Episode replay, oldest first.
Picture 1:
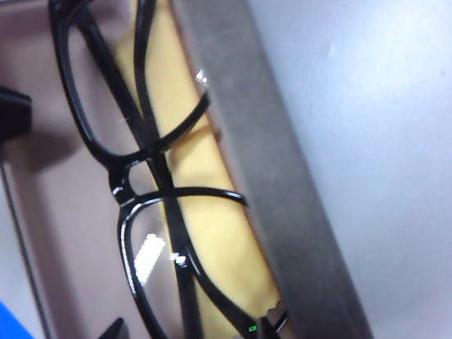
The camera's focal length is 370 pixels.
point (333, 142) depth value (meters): 0.13
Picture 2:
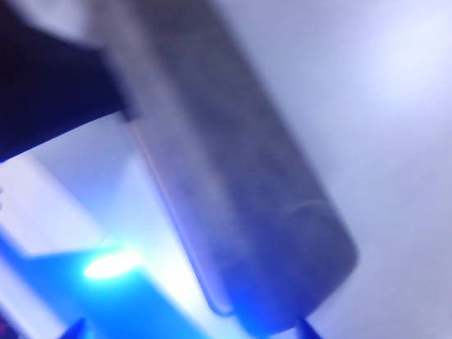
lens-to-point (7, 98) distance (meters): 0.15
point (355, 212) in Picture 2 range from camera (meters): 0.17
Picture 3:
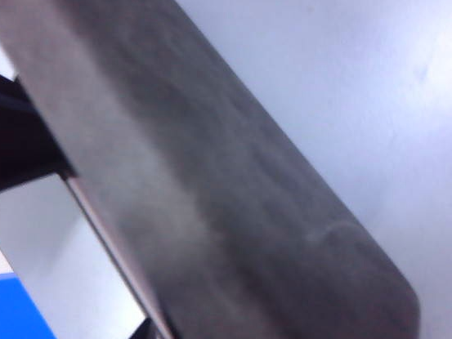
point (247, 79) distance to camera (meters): 0.14
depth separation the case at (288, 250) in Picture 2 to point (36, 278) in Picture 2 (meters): 0.10
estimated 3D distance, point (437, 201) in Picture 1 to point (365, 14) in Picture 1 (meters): 0.07
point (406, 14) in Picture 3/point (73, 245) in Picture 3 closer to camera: point (406, 14) in Picture 3
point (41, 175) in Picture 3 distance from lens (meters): 0.13
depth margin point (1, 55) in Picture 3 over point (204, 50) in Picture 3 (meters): 0.07
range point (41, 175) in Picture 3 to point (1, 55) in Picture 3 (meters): 0.11
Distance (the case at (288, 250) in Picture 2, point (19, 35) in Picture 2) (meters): 0.14
